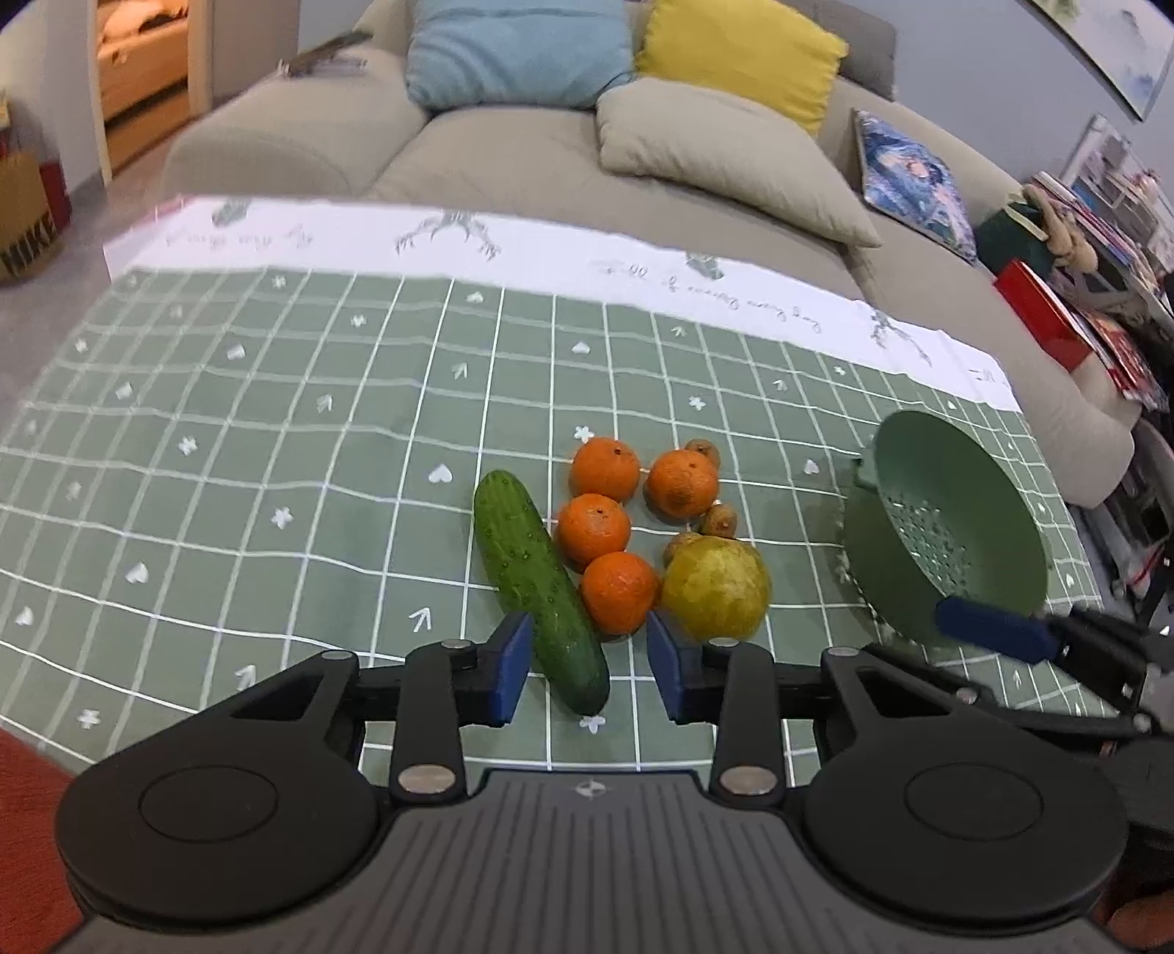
- the cucumber seen at (540, 588) grip opening: 4 cm
- farther object (the cucumber seen at (540, 588) | the green checked cloth seen at (294, 412)): the green checked cloth
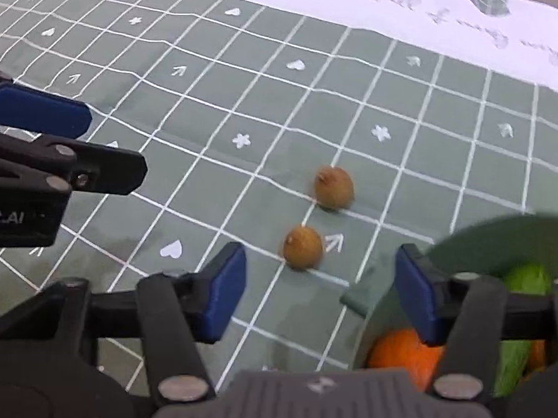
- the small brown fruit seen at (302, 247) grip opening: 3 cm
- farther object (the small brown fruit seen at (302, 247) | the counter seen at (204, 95)): the counter
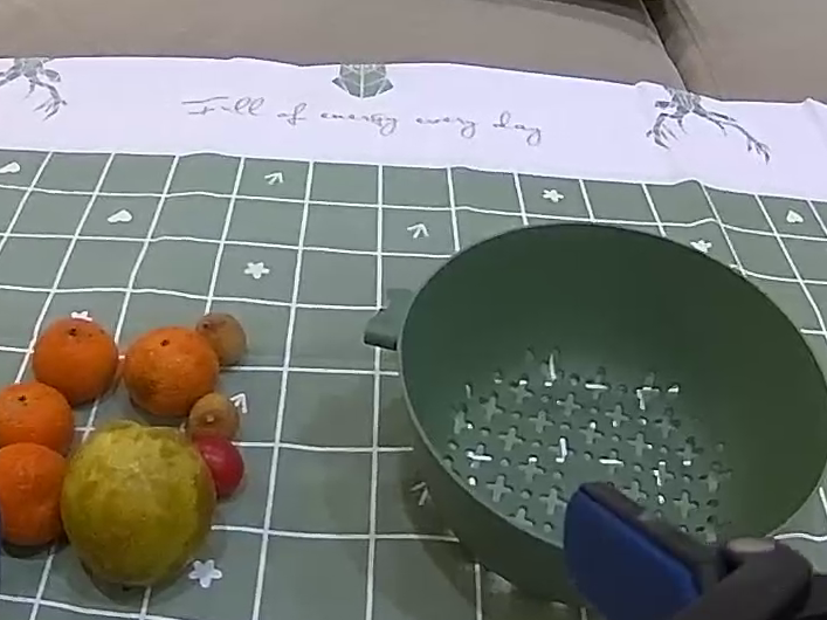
- the yellow-green round fruit seen at (138, 504) grip opening: 6 cm
- farther object (the colander seen at (615, 417) | the yellow-green round fruit seen at (138, 504)): the colander
